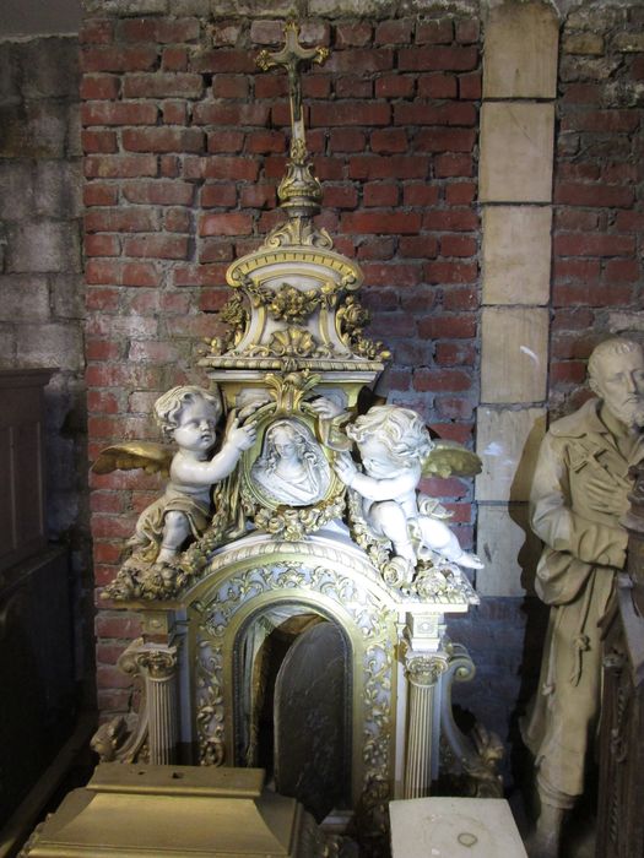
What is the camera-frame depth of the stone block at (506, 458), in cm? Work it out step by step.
Opposite edges: (506, 408), (506, 503)
True span parallel to the image plane ≈ 34.2 cm
Apparent span = 503 - 408 = 95 px
Focal length ≈ 670 px
Distance = focal length · true span / apparent span = 670 · 34.2 / 95 = 241.2 cm
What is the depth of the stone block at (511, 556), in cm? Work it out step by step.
Opposite edges: (507, 503), (507, 598)
True span parallel to the image plane ≈ 34.8 cm
Apparent span = 598 - 503 = 95 px
Distance = focal length · true span / apparent span = 670 · 34.8 / 95 = 245.4 cm
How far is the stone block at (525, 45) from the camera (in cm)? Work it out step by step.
Opposite edges: (520, 2), (520, 98)
True span parallel to the image plane ≈ 33.1 cm
Apparent span = 98 - 2 = 96 px
Distance = focal length · true span / apparent span = 670 · 33.1 / 96 = 231.0 cm
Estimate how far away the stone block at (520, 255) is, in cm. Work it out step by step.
Opposite edges: (516, 205), (516, 305)
True span parallel to the image plane ≈ 35.3 cm
Apparent span = 305 - 205 = 100 px
Distance = focal length · true span / apparent span = 670 · 35.3 / 100 = 236.5 cm
